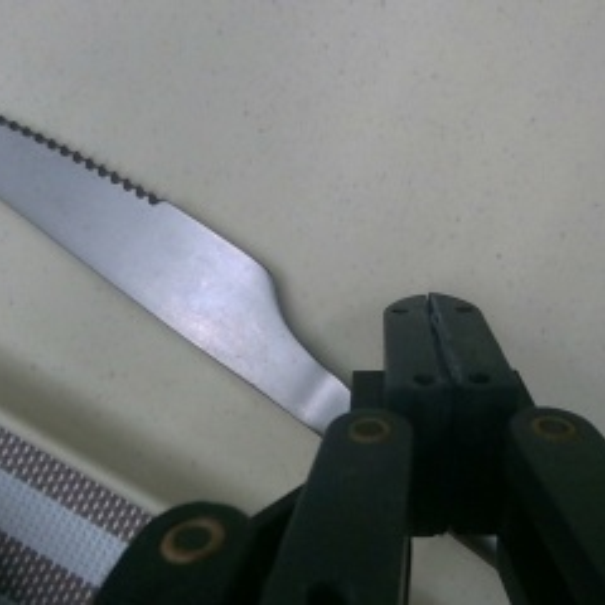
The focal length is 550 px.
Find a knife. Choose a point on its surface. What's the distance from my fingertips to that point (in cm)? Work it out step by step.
Where the fingertips would meet: at (429, 339), depth ≈ 11.4 cm
Knife: at (152, 253), depth ≈ 11.7 cm
Forward = object depth - fingertip depth = 11.7 - 11.4 = 0.3 cm
Right of the fingertips ≈ -5.9 cm
Down from the fingertips ≈ -1.8 cm
Distance = sqrt(forward^2 + right^2 + down^2) = sqrt(0.3^2 + (-5.9)^2 + (-1.8)^2) = 6.2 cm
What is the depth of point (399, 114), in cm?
11.6
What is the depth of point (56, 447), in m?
0.12
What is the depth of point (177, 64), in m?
0.12
